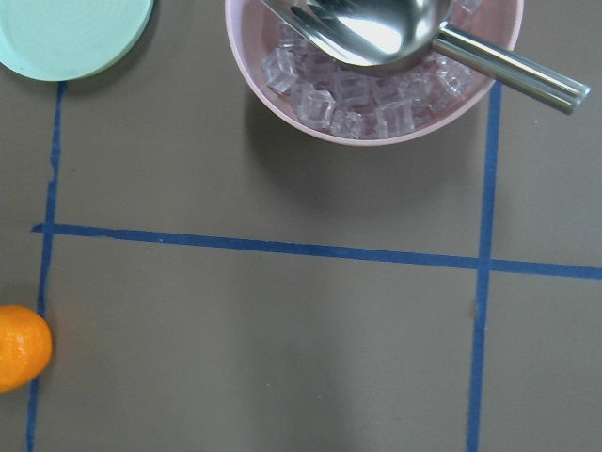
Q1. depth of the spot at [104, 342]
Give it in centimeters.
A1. Roughly 40.9 cm.

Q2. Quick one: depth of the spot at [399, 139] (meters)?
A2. Roughly 0.287 m.

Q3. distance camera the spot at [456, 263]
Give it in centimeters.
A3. Roughly 37.6 cm.

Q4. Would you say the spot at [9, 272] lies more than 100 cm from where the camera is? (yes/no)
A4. No.

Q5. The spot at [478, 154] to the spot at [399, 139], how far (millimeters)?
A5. Roughly 127 mm.

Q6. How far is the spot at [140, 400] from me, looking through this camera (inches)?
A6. Roughly 15.9 in.

